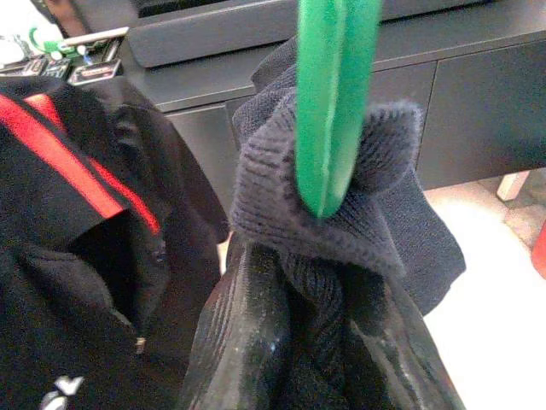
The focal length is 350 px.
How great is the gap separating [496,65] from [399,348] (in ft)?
2.330

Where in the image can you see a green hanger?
(328, 102)

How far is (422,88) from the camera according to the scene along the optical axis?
619 mm

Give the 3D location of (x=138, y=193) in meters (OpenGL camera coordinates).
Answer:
(-0.099, 0.009, -0.246)

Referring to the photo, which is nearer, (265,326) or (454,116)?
(265,326)

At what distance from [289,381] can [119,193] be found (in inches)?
7.74

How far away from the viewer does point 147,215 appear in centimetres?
24.9

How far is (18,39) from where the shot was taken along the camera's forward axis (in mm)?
842

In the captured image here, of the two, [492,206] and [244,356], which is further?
[492,206]

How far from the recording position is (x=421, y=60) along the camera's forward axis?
585 millimetres

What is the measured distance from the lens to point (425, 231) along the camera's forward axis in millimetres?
110

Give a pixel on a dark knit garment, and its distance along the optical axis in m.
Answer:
(368, 213), 0.066 m

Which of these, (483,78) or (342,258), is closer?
(342,258)

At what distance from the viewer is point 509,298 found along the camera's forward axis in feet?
2.785

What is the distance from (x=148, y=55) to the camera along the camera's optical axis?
2.263ft

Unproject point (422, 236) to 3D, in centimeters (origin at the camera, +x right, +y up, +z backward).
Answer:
(4.6, -0.9, -11.0)

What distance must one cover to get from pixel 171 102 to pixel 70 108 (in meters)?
0.407

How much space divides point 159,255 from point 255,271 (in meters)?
0.220

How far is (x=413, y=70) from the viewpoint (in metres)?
0.591
